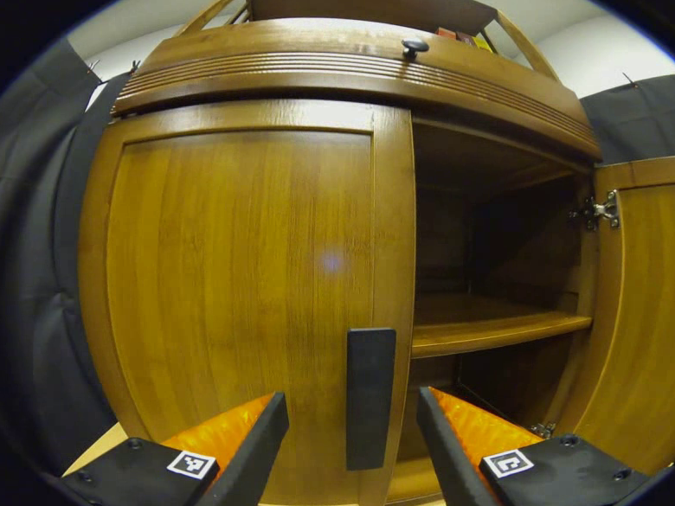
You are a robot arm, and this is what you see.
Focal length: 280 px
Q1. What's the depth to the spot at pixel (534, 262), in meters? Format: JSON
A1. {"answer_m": 0.367}

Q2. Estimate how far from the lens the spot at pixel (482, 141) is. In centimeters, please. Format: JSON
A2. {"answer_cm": 23.4}

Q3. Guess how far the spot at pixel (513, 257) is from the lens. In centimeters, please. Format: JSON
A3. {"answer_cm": 42.2}

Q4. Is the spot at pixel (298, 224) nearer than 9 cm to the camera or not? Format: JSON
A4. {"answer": false}

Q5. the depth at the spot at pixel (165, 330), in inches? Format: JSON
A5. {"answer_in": 7.1}

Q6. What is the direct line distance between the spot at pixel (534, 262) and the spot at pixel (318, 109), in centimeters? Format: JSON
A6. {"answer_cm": 40.2}

